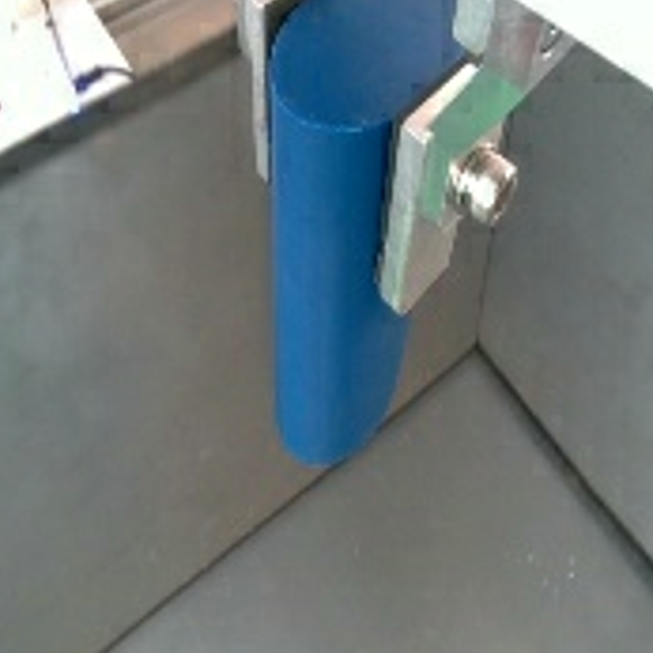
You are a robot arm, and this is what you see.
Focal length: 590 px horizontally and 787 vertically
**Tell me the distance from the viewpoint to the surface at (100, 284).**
337 millimetres

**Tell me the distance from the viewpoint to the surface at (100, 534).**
347 millimetres

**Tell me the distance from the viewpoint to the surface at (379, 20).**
137 millimetres

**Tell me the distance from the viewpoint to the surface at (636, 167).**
348 millimetres

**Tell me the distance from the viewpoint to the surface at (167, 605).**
372 millimetres

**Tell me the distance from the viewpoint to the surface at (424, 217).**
125 millimetres

